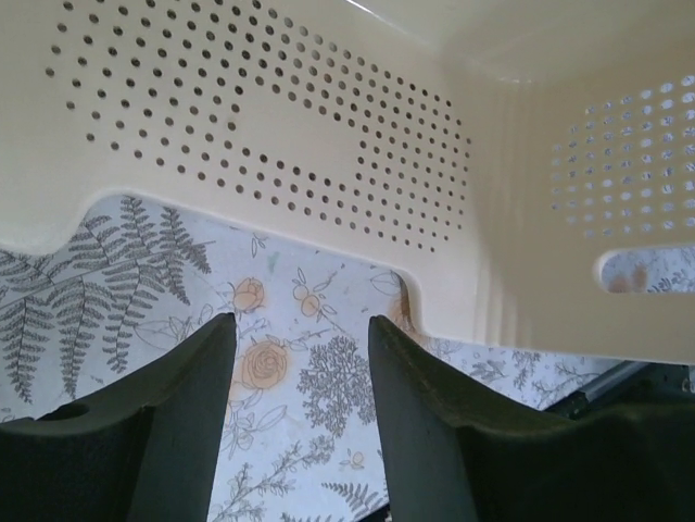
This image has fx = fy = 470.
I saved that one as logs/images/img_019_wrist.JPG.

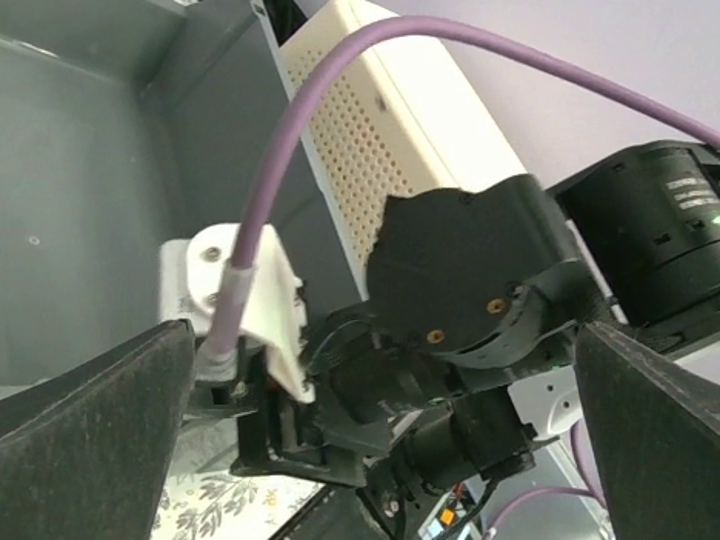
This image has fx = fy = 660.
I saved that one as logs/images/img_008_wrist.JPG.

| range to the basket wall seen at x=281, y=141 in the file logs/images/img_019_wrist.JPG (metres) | 0.26 |
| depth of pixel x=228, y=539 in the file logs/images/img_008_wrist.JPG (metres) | 0.48 |
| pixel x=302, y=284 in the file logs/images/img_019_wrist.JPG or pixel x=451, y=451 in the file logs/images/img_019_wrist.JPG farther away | pixel x=302, y=284 in the file logs/images/img_019_wrist.JPG |
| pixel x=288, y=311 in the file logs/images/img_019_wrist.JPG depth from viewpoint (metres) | 0.26 |
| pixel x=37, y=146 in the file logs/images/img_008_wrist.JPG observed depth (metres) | 0.54 |
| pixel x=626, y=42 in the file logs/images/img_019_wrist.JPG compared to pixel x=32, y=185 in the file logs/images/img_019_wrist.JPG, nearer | pixel x=32, y=185 in the file logs/images/img_019_wrist.JPG |
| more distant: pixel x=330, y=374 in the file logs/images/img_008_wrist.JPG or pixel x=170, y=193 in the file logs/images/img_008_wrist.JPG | pixel x=170, y=193 in the file logs/images/img_008_wrist.JPG |
